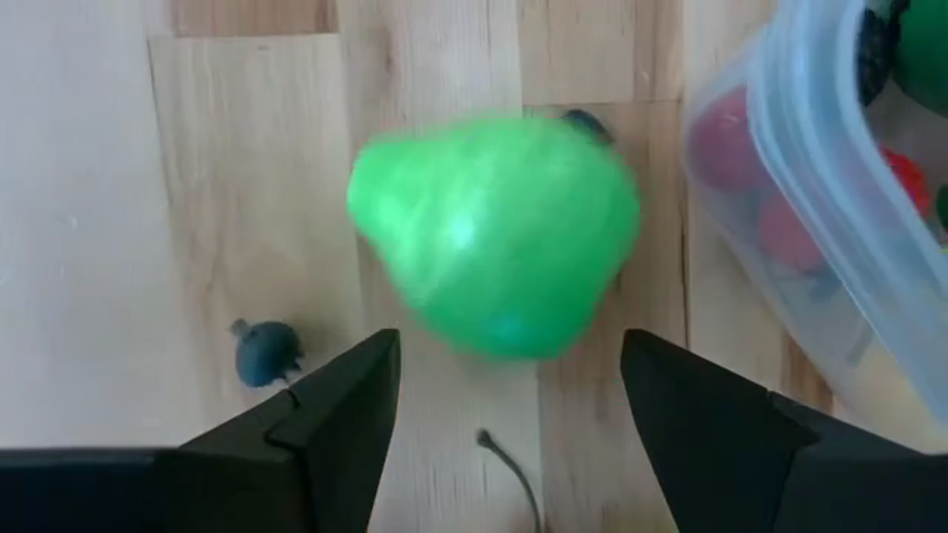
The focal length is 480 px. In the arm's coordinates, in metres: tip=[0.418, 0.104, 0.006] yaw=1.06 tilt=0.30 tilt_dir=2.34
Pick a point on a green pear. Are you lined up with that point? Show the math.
Green pear: at (496, 236)
Where the gripper would land: (512, 341)
Error right in the picture: about -0.008 m
Error up in the picture: about 0.026 m
Picture right, in the arm's axes = (cos(yaw), sin(yaw)) = (cos(1.06), sin(1.06)) = (0.489, 0.872)
Picture up, in the arm's axes = (-sin(yaw), cos(yaw)) = (-0.872, 0.489)
Move = error right * picture right + error up * picture up = -0.008 * (0.489, 0.872) + 0.026 * (-0.872, 0.489) = (-0.027, 0.006) m
Target = tip + move = (0.418, 0.104) + (-0.027, 0.006) = (0.391, 0.110) m
Length of the move = sqrt((-0.027)^2 + 0.006^2) = 0.028 m
Lined up (within 0.02 m)? 0.028 >= 0.02, so no
